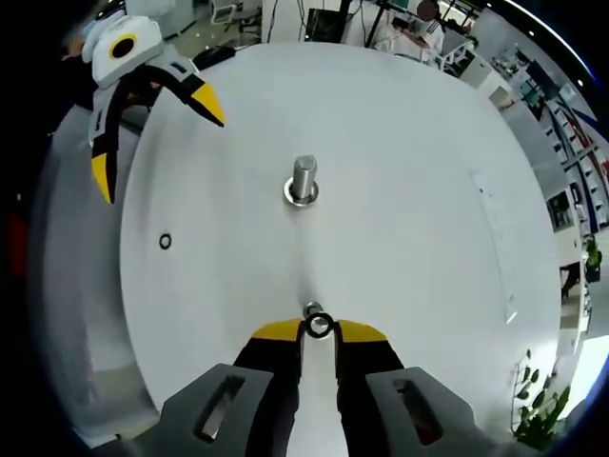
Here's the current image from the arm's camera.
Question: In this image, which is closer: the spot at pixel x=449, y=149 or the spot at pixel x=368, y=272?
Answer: the spot at pixel x=368, y=272

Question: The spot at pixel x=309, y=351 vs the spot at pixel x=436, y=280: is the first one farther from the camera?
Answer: no

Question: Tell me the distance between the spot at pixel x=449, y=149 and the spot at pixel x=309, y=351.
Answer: roughly 15.4 inches

